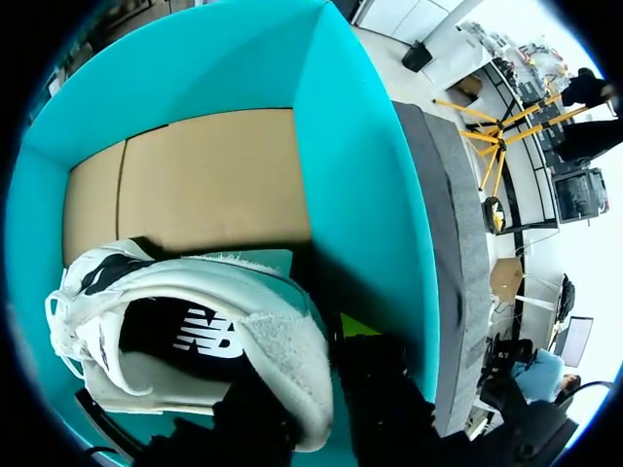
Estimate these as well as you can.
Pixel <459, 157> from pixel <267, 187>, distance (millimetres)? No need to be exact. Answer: 318 mm.
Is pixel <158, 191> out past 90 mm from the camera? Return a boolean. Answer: True
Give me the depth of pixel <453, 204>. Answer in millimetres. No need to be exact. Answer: 255 mm.
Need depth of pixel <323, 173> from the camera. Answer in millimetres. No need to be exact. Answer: 133 mm.
